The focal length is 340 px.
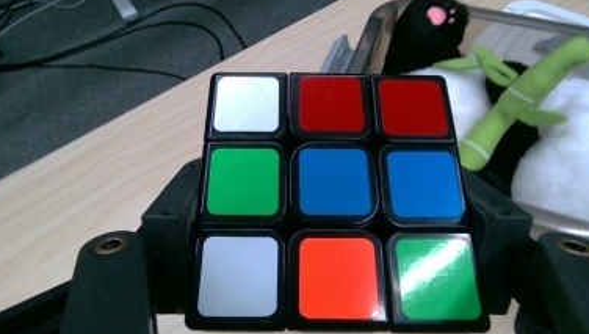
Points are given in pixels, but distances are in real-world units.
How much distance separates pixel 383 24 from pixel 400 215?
0.713 ft

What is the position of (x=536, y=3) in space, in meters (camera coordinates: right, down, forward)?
(0.320, -0.216, 0.447)

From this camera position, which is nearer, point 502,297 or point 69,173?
point 502,297

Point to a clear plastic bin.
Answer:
[398,13]

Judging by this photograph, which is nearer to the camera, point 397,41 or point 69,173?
point 397,41

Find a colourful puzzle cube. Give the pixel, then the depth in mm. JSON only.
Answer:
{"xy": [336, 203], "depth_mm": 78}

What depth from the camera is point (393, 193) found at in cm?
7.9

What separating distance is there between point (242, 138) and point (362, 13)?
17.37 inches

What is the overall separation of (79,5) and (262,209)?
1.961 m

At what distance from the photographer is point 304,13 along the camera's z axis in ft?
4.910

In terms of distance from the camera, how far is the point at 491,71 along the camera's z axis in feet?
0.716

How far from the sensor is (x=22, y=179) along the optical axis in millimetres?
341

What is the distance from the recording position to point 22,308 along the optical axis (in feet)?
0.198

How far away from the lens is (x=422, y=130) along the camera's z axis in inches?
3.36

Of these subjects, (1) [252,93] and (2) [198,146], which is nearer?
(1) [252,93]

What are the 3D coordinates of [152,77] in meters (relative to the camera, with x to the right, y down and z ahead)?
(-0.553, -0.348, 1.313)

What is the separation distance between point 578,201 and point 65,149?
442mm

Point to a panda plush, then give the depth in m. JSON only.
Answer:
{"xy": [570, 170], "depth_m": 0.198}

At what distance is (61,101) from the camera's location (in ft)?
4.136

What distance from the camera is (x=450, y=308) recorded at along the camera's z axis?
7.0 centimetres
